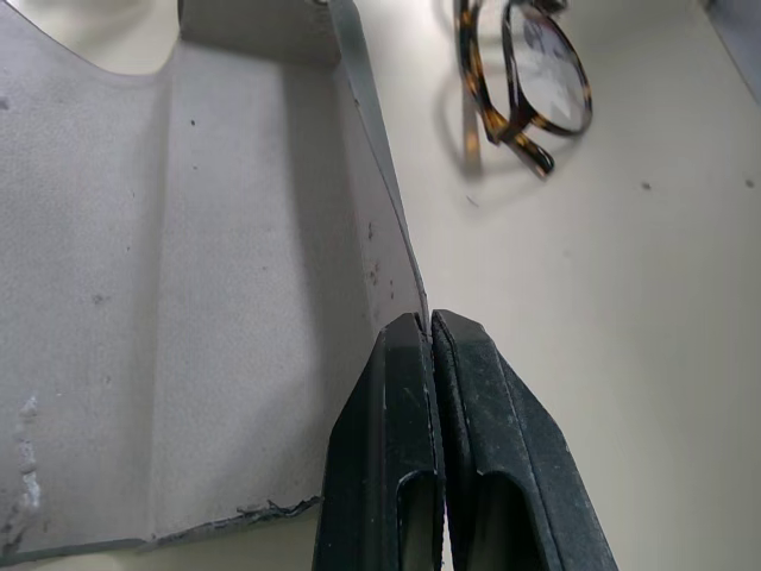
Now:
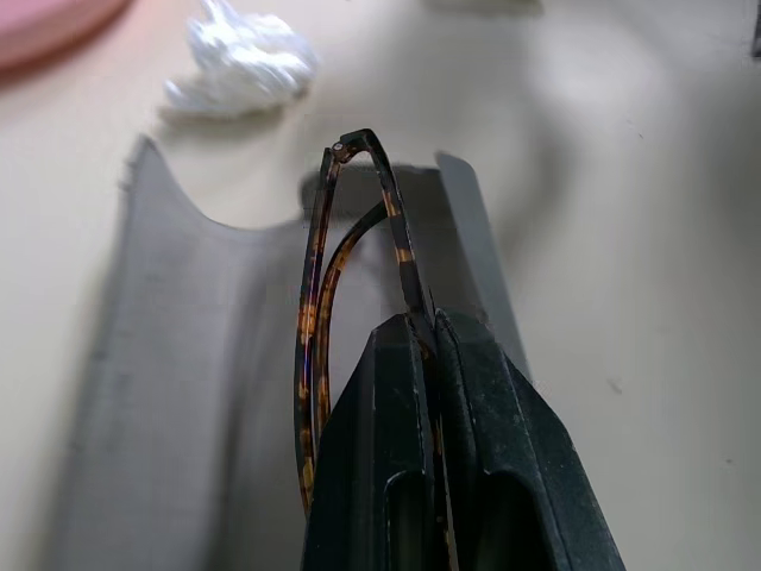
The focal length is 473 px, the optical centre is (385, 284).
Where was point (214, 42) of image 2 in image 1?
out of view
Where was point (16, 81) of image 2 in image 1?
out of view
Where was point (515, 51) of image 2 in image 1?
out of view
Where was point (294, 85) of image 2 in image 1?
out of view
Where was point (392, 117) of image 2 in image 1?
out of view
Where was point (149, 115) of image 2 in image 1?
out of view
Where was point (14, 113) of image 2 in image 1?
out of view
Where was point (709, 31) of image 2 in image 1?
out of view
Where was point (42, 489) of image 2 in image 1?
out of view
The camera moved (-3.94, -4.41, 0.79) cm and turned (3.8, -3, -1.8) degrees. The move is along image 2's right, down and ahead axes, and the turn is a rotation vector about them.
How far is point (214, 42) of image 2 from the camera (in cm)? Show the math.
Match in image 1: out of view, so can't triangulate
Estimated depth ~ 17.3 cm
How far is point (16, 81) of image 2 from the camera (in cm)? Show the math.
Match in image 1: out of view, so can't triangulate
Estimated depth ~ 21.6 cm
